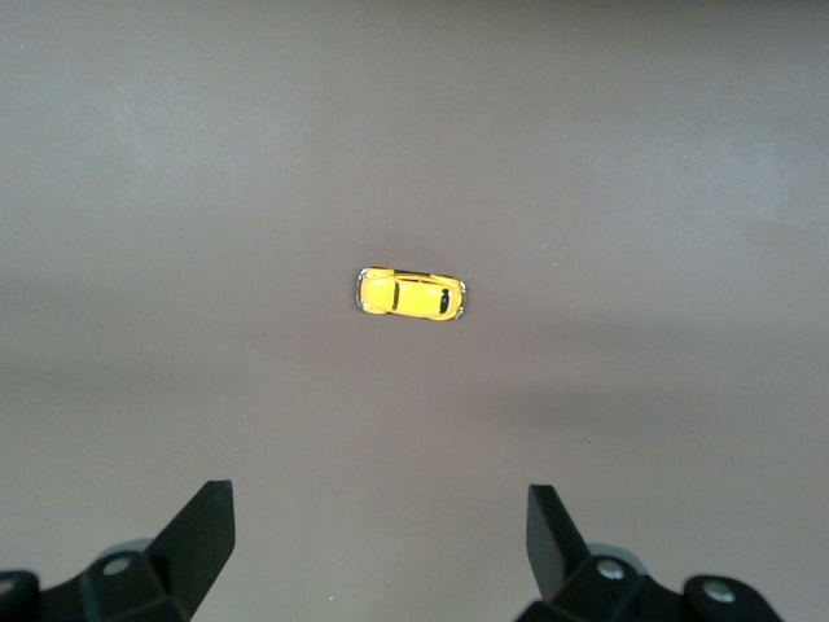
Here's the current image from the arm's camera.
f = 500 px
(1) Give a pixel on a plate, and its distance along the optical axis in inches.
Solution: No plate in view.
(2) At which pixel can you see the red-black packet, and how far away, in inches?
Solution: No red-black packet visible.
